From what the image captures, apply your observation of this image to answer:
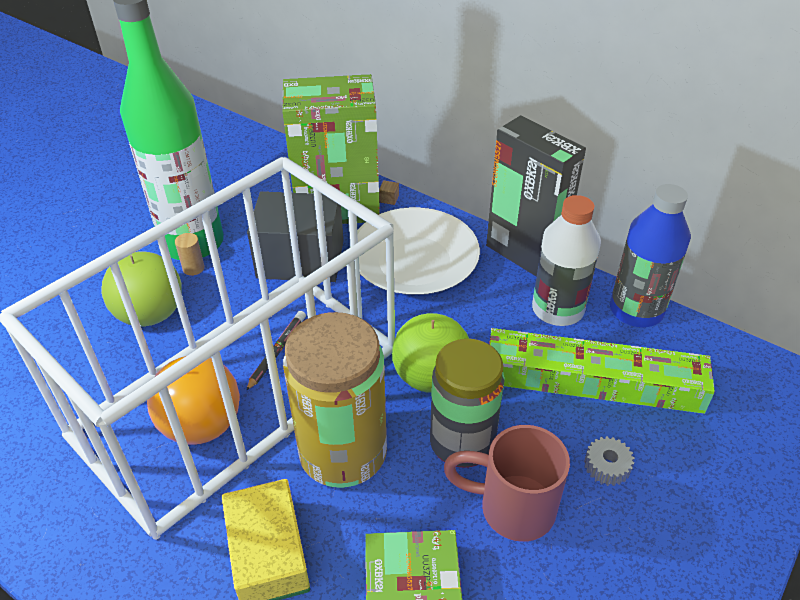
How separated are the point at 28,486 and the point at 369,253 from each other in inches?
16.85

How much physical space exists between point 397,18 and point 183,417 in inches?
32.40

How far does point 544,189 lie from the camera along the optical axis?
81.8 cm

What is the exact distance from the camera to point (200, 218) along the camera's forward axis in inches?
35.11

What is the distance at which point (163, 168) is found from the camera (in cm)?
83.0

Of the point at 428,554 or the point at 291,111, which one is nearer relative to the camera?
the point at 428,554

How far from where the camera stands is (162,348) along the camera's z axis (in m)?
0.83

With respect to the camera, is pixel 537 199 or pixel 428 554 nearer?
pixel 428 554

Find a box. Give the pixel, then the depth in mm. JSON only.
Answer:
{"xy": [334, 135], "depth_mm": 876}

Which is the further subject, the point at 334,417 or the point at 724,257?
the point at 724,257

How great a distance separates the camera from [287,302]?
639 mm

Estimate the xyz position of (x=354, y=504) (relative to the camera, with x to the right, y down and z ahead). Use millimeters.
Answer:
(-41, 182, 699)

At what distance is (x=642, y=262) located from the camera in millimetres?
786

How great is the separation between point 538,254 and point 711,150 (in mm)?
375

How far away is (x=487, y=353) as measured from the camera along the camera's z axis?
666mm

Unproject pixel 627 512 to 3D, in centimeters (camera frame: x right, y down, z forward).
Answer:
(20.1, 18.8, 69.2)

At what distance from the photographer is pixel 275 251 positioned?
2.851 feet

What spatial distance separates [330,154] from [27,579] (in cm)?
52.0
